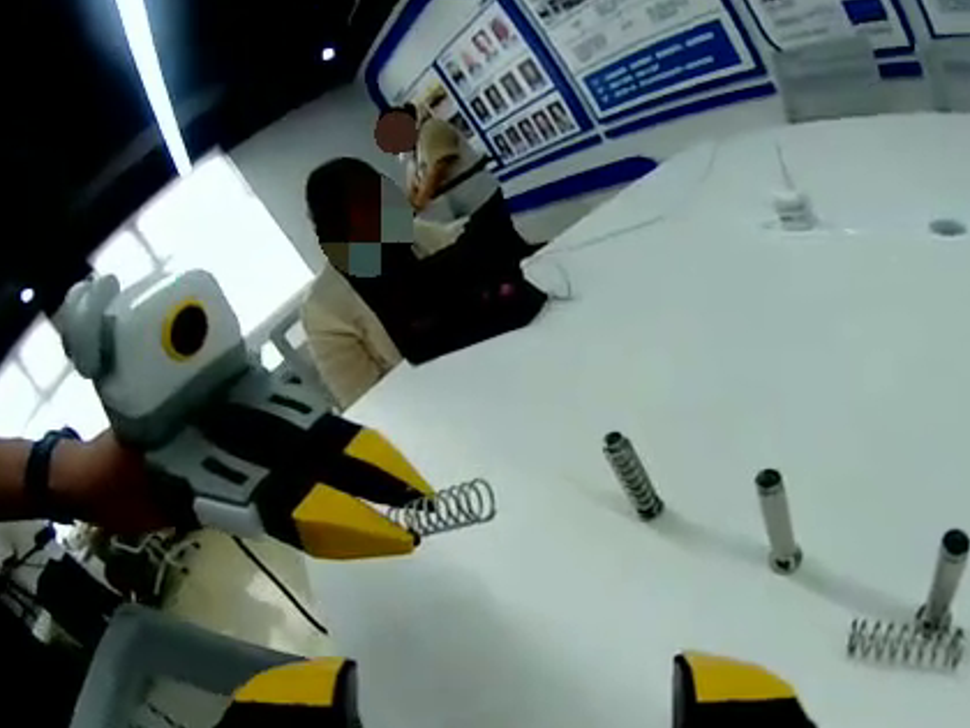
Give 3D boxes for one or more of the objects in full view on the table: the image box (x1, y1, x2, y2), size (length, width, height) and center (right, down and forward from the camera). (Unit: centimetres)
metal pin: [755, 469, 801, 575], [1.3, 1.1, 5.7], [12.2, 6.6, 16.7] cm

